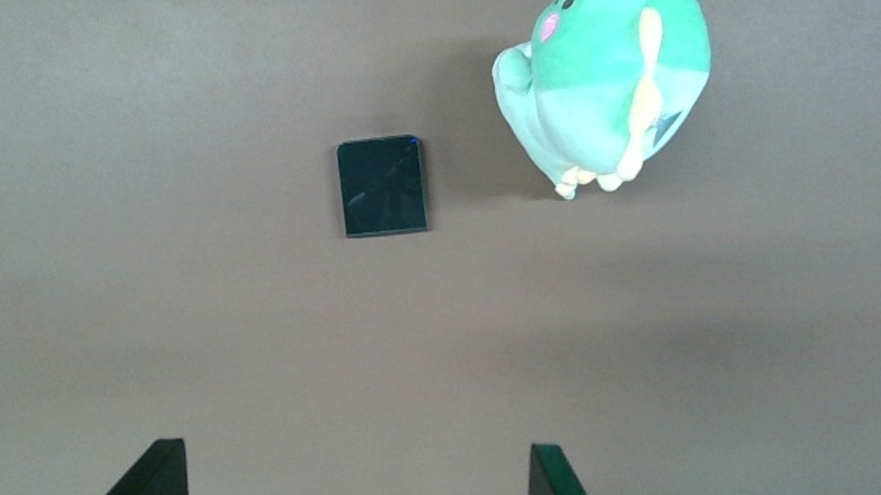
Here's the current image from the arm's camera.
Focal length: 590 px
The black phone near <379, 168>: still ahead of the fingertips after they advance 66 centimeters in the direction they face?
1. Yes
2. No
2. No

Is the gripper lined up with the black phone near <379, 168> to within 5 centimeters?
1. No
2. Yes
1. No

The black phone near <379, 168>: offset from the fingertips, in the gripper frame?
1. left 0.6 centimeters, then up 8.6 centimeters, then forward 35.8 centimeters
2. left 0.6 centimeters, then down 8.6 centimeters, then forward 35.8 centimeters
1. left 0.6 centimeters, then up 8.6 centimeters, then forward 35.8 centimeters

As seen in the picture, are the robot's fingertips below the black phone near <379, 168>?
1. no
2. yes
2. yes

